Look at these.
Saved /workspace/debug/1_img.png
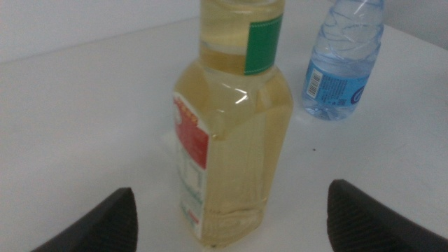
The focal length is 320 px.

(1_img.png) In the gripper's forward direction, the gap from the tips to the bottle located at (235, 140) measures 69 mm.
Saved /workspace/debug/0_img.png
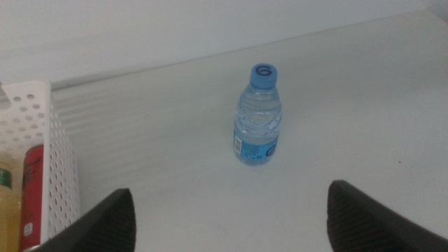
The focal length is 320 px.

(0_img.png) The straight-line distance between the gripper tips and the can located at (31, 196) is 352 mm.
